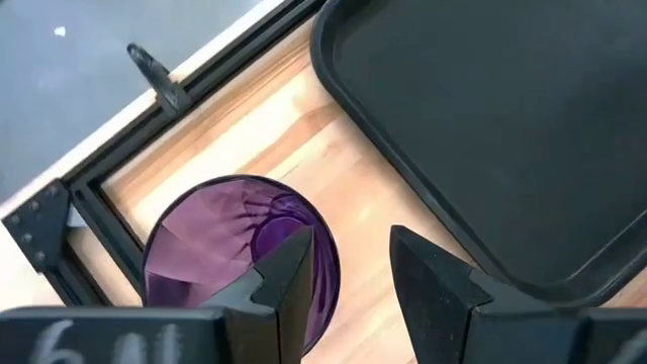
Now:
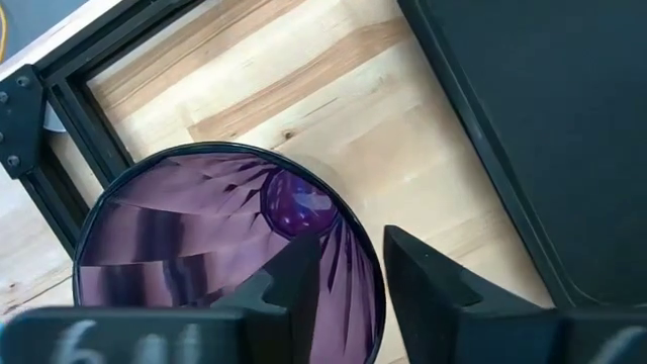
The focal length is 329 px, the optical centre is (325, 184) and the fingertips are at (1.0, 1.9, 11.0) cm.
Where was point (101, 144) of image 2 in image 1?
[115, 230]
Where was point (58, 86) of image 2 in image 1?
[79, 190]
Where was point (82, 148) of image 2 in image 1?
[100, 236]
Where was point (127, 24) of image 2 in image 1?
[135, 137]
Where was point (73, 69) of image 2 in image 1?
[92, 175]
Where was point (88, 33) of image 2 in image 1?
[103, 148]
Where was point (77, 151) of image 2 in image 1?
[95, 240]
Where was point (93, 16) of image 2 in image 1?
[108, 136]
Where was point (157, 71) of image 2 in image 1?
[157, 167]
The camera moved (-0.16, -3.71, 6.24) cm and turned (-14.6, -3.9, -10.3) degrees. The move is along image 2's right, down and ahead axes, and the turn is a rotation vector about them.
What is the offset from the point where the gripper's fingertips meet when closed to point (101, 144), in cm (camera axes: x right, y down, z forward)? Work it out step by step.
In image 1: (115, 230)
Lens distortion: small
Without the rotation = (115, 230) rotated by (14.6, 3.9, 10.3) degrees = (146, 111)
Shift in x = 146 - 101 = 45 px
Pixels from centre = 146 - 325 = -179 px
Depth = (focal length * move right - pixels from centre * move ahead) / shift = (329 * (-0.16) - (-179) * 6.24) / 45 = (-52.64 - (-1116.96)) / 45 = 1064.32 / 45 = 23.7 cm
Right of the camera ≈ -16.4 cm
Down from the camera ≈ -3.0 cm
Offset = (right, down, depth) - fingertips = (-16.4, -3.0, 23.7) - (1.0, 1.9, 11.0) = (-17.4, -4.9, 12.7) cm
Would the fingertips close on that exact spot? no
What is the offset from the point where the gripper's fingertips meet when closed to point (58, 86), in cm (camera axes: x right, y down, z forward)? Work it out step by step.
In image 1: (79, 190)
Lens distortion: small
Without the rotation = (79, 190) rotated by (14.6, 3.9, 10.3) degrees = (113, 64)
Shift in x = 113 - 58 = 55 px
Pixels from centre = 113 - 325 = -212 px
Depth = (focal length * move right - pixels from centre * move ahead) / shift = (329 * (-0.16) - (-212) * 6.24) / 55 = (-52.64 - (-1322.88)) / 55 = 1270.24 / 55 = 23.1 cm
Right of the camera ≈ -19.1 cm
Down from the camera ≈ -7.0 cm
Offset = (right, down, depth) - fingertips = (-19.1, -7.0, 23.1) - (1.0, 1.9, 11.0) = (-20.1, -8.9, 12.1) cm
Would the fingertips close on that exact spot? no
